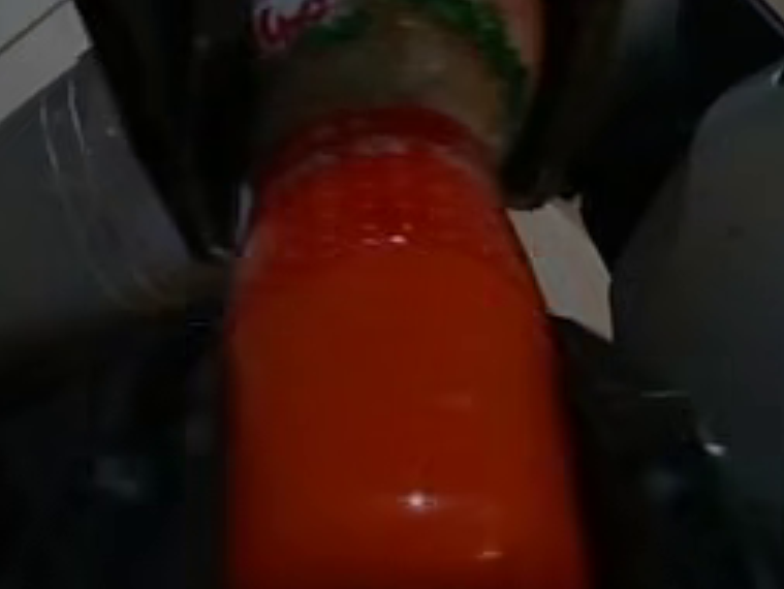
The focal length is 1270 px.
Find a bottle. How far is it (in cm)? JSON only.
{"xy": [404, 534], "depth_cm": 7.9}
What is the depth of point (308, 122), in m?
0.13
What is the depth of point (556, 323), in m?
0.10
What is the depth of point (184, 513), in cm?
7.8
